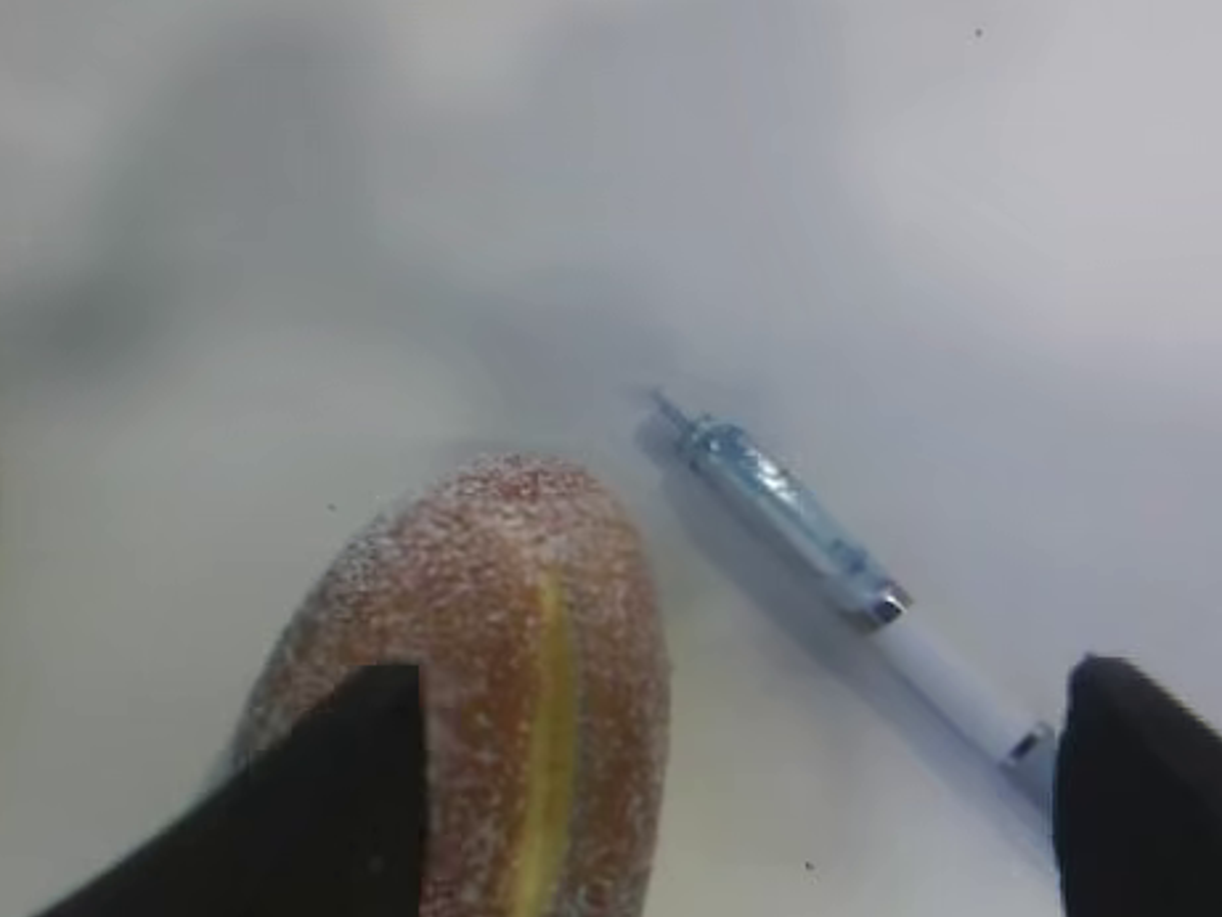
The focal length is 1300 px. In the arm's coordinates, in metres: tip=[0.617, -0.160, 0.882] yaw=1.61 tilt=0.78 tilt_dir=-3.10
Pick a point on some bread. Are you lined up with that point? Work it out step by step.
Bread: pixel (515, 666)
Spot straight below the gripper: (735, 860)
Gap right in the image ≈ -0.030 m
Gap up in the image ≈ 0.019 m
Image right, in the arm's axes = (cos(yaw), sin(yaw)) = (cos(1.61), sin(1.61)) = (-0.039, 0.999)
Image up, in the arm's axes = (-sin(yaw), cos(yaw)) = (-0.999, -0.039)
Move = gap right × image right + gap up × image up = -0.030 × (-0.039, 0.999) + 0.019 × (-0.999, -0.039) = (-0.018, -0.031) m
New position = tip + move = (0.617, -0.160) + (-0.018, -0.031) = (0.599, -0.191) m
Distance to move = √((-0.018)² + (-0.031)²) = 0.036 m
Lined up (within 0.02 m)? 0.036 ≥ 0.02, so no
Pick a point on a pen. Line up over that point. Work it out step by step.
Pen: pixel (828, 555)
Spot straight below the gripper: (735, 860)
Gap right in the image ≈ 0.017 m
Gap up in the image ≈ 0.051 m
Image right, in the arm's axes = (cos(yaw), sin(yaw)) = (cos(1.61), sin(1.61)) = (-0.039, 0.999)
Image up, in the arm's axes = (-sin(yaw), cos(yaw)) = (-0.999, -0.039)
Move = gap right × image right + gap up × image up = 0.017 × (-0.039, 0.999) + 0.051 × (-0.999, -0.039) = (-0.052, 0.015) m
New position = tip + move = (0.617, -0.160) + (-0.052, 0.015) = (0.565, -0.145) m
Distance to move = √((-0.052)² + 0.015²) = 0.054 m
Lined up to begin with (within 0.02 m)? 0.054 ≥ 0.02, so no
